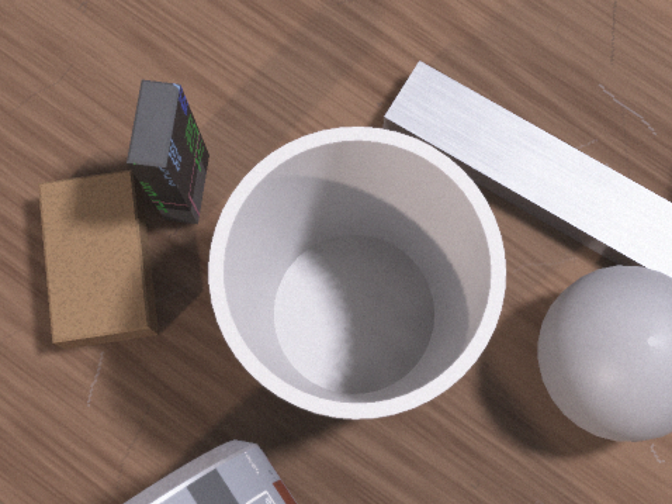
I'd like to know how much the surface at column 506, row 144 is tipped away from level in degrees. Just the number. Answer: 0
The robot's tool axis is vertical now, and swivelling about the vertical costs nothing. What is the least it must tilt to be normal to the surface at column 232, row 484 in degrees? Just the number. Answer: 48
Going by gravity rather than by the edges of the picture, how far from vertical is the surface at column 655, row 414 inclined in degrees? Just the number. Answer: 41
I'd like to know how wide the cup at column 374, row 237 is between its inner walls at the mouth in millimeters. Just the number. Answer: 67
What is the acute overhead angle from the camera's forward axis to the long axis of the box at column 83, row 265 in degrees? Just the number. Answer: 7
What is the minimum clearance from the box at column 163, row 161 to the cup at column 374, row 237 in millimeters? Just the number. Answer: 22
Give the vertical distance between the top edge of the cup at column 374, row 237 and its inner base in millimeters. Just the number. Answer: 71
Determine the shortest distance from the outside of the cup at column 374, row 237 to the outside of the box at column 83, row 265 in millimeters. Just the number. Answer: 31
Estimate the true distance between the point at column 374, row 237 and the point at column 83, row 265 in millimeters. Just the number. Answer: 91
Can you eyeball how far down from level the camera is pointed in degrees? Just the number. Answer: 78
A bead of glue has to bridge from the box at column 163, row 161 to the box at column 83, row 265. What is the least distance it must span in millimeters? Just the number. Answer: 6
